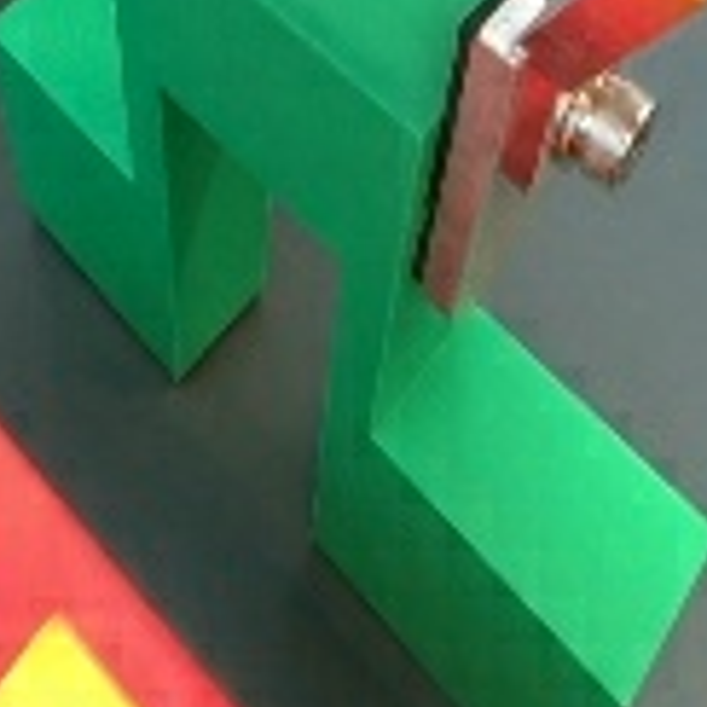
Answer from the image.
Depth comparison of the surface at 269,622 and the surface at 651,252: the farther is the surface at 651,252.
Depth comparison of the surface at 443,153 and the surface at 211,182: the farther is the surface at 211,182.
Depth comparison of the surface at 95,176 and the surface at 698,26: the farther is the surface at 698,26.
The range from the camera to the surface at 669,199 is 9.8 inches.
